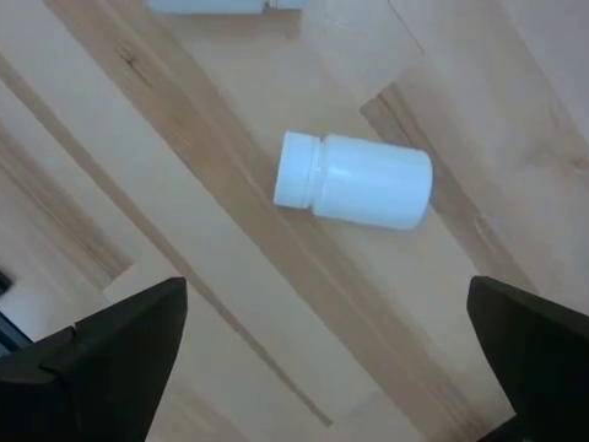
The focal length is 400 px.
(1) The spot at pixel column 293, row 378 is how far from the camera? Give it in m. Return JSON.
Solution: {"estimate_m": 0.242}
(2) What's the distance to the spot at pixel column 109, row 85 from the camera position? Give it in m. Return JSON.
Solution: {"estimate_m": 0.203}
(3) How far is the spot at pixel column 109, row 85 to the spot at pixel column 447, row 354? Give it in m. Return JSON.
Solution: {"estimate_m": 0.244}
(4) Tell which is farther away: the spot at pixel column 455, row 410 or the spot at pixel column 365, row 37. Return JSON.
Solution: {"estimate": "spot at pixel column 455, row 410"}
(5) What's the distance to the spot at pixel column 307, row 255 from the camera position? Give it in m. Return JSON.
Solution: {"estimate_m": 0.226}
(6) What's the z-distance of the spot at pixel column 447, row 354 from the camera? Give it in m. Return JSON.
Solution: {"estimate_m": 0.241}
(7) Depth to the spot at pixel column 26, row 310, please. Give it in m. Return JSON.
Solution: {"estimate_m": 0.228}
